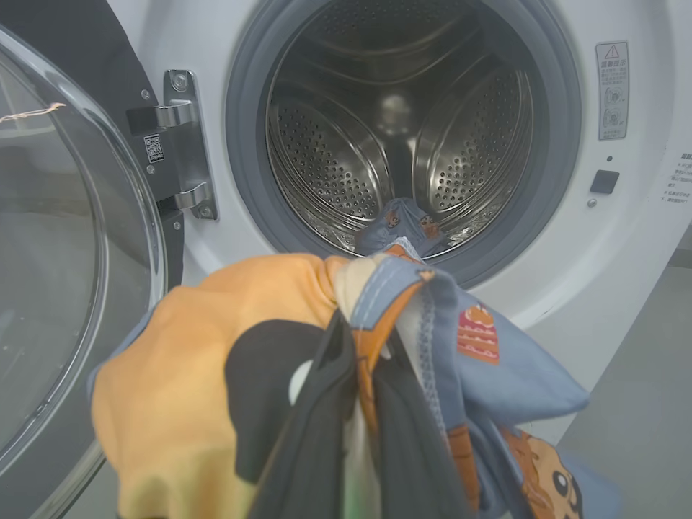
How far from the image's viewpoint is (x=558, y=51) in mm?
264

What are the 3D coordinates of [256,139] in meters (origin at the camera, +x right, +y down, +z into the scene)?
(-0.082, -0.110, 0.328)

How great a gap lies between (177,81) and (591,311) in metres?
0.467

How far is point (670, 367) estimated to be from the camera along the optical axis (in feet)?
2.258

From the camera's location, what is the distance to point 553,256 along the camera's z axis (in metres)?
0.360

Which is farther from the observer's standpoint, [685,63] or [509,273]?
[509,273]

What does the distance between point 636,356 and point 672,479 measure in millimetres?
283

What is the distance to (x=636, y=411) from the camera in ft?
1.982

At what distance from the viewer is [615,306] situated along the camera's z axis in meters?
0.364

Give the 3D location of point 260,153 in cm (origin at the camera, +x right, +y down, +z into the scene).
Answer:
(-8.1, -10.1, 34.2)

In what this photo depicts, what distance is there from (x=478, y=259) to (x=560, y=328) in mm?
128

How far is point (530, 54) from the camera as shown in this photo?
266mm

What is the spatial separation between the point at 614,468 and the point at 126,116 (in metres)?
0.766

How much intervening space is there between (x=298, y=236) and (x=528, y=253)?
24.9 cm

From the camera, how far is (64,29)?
0.201 m

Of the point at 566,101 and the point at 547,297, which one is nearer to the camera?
the point at 566,101

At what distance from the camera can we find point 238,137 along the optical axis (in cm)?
32.5

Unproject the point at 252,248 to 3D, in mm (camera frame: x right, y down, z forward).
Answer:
(-100, -12, 387)

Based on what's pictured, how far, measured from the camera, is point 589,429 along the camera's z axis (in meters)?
0.575

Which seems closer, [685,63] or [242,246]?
[685,63]

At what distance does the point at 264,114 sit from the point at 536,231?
0.951ft
